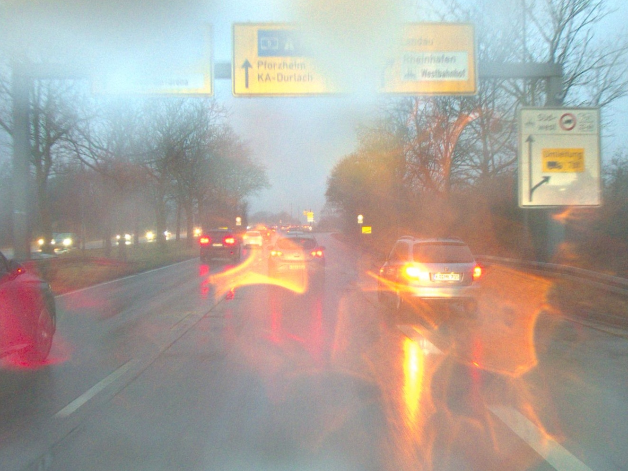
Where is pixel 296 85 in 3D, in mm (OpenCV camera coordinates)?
(-502, -3985, 21342)

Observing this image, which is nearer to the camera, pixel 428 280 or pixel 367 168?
pixel 428 280

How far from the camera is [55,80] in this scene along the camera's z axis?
68.2 feet

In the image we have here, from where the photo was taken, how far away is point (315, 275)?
22.6 metres

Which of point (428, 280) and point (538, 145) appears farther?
point (538, 145)

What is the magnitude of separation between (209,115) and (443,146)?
264 inches

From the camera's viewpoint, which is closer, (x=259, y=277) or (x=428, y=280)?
(x=428, y=280)

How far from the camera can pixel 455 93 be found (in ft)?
70.6

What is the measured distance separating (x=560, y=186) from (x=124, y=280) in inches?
495

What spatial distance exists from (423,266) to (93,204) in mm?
10771

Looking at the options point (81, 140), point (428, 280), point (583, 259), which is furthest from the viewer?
point (81, 140)

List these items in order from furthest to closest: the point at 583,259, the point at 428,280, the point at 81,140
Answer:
the point at 81,140
the point at 583,259
the point at 428,280

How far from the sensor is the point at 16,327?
27.4 feet

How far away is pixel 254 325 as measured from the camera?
21680 mm

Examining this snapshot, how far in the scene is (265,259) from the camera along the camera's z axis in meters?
21.8

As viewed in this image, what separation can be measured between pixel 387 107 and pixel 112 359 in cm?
1013

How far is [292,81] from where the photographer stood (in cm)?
2130

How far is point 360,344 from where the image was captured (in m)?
21.5

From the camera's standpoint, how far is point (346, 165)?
851 inches

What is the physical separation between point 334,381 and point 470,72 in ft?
29.9

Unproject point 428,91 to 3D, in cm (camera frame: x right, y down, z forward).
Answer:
(323, -387, 2150)

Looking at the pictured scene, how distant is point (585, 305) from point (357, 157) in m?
8.25

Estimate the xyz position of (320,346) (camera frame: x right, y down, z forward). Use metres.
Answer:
(0.18, 3.01, 21.58)
